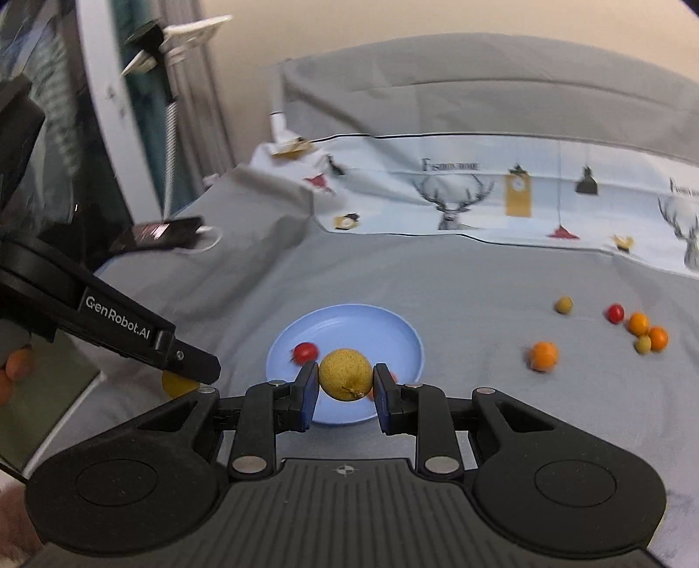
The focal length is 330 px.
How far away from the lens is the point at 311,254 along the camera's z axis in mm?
649

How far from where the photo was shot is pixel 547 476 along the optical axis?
0.155ft

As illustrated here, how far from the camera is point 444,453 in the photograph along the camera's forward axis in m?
0.061

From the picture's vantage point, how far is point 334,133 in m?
0.720

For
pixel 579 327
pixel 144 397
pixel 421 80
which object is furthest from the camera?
pixel 421 80

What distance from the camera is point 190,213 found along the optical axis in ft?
1.641

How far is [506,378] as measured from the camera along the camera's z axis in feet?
1.175

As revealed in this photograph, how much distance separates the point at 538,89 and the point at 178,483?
0.781 m

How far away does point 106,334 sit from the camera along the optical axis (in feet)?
0.344

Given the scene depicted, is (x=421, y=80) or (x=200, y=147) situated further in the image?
(x=200, y=147)

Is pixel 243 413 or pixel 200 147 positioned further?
pixel 200 147

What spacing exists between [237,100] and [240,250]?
31.55 inches

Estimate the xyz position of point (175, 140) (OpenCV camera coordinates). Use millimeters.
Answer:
(-491, -436, 769)

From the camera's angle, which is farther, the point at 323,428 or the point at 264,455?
the point at 323,428

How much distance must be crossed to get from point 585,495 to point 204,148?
3.616ft

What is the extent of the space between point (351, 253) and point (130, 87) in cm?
94.0

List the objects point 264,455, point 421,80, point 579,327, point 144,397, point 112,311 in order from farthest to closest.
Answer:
point 421,80 > point 579,327 > point 144,397 > point 112,311 > point 264,455

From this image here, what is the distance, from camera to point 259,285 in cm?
56.6

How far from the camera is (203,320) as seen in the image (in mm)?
454

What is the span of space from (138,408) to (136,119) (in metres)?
0.992

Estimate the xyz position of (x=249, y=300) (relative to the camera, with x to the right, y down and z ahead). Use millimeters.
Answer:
(-166, 12, 539)

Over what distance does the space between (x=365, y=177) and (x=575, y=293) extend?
0.521m

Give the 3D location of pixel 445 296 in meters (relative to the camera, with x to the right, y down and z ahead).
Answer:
(0.154, 0.005, 0.500)
